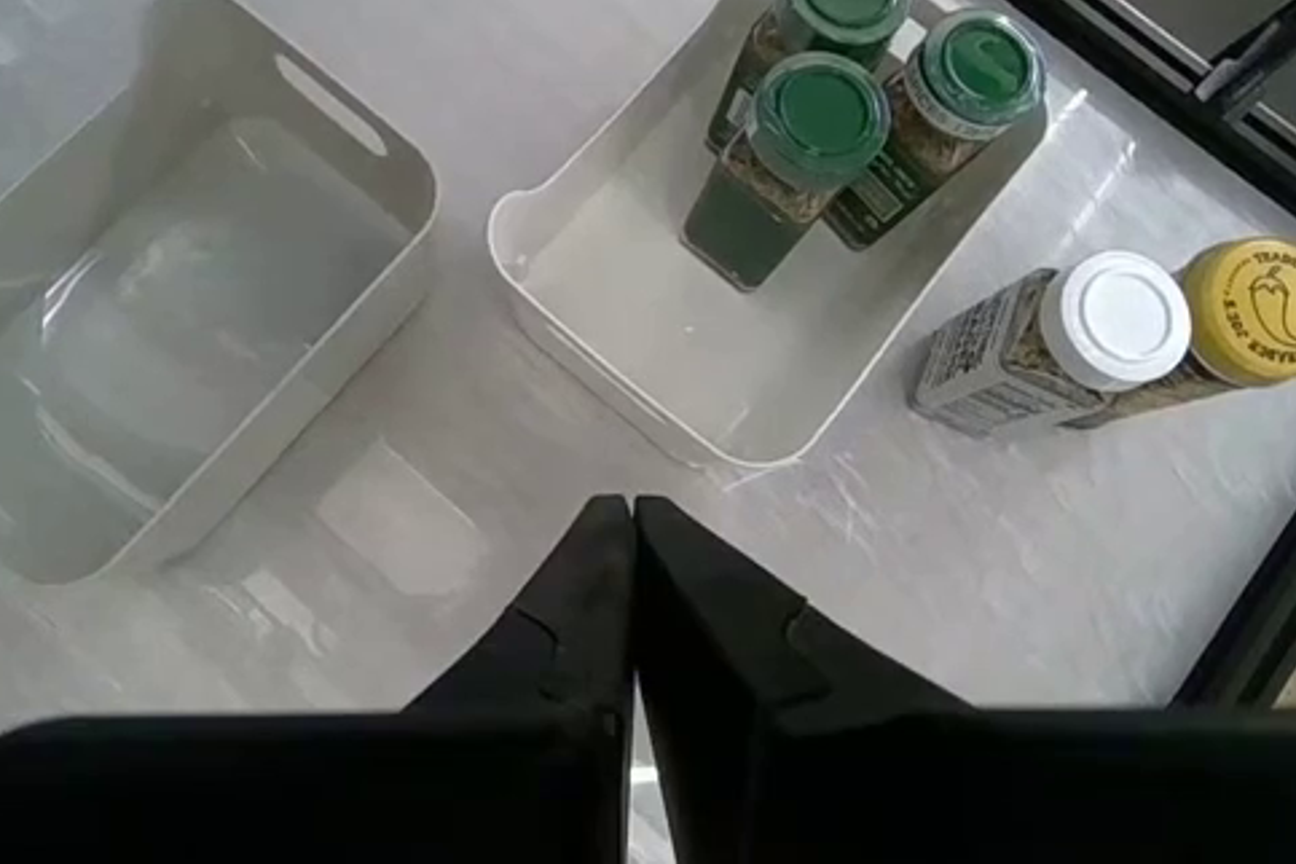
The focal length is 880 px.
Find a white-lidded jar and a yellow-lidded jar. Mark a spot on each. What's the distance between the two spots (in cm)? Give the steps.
White-lidded jar: pixel (1063, 342), depth ~ 28.2 cm
Yellow-lidded jar: pixel (1251, 312), depth ~ 28.1 cm
Offset in the image plane ~ 6.2 cm
Depth offset = 28.2 - 28.1 = 0.1 cm
Distance = sqrt(offset in the image plane**2 + depth offset**2) = sqrt(6.2**2 + 0.1**2) = 6.2 cm
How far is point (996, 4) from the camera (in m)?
0.43
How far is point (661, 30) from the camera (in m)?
0.42
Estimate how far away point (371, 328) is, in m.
0.34
